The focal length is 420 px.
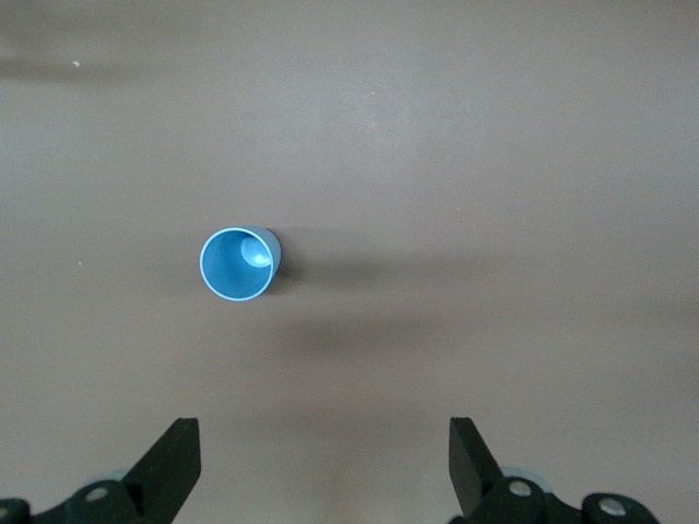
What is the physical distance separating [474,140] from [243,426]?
50.1 centimetres

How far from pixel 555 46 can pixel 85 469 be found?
863mm

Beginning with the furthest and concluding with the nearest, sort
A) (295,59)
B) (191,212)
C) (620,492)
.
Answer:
(620,492) > (191,212) > (295,59)

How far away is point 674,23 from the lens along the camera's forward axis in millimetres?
483

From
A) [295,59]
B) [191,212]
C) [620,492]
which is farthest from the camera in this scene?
[620,492]

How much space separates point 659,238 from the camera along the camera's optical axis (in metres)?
0.54

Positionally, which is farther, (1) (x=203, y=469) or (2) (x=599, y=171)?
(1) (x=203, y=469)

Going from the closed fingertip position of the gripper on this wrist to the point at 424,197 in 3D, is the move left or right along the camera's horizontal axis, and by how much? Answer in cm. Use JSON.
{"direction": "right", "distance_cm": 10.0}

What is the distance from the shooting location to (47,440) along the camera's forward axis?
621mm

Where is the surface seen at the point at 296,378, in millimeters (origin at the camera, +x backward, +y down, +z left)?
(-590, 156, 79)

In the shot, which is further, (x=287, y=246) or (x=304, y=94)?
(x=287, y=246)

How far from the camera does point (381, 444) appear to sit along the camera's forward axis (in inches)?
24.01

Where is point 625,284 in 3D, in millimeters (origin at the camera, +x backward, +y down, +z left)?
(-551, 23, -357)

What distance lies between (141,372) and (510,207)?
549 mm

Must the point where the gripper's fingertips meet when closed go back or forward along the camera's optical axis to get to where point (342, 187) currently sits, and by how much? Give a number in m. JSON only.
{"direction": "forward", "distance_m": 0.368}

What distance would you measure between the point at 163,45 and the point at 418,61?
30.4cm

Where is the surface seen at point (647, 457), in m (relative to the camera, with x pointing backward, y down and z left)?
(-0.606, 0.276, -0.425)

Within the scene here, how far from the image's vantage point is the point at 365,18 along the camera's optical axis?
48.9cm

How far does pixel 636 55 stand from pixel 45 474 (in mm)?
983

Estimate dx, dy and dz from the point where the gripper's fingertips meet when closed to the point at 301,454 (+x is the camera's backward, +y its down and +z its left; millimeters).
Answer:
(-452, 213, 64)

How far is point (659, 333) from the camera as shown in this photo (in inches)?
22.23

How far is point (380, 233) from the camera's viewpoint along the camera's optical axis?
1.783 feet

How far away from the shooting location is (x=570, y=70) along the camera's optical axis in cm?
49.6

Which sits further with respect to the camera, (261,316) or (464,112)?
(261,316)

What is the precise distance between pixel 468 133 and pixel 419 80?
86 millimetres

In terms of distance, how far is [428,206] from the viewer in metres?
0.54

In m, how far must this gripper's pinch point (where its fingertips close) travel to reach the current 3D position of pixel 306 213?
0.40
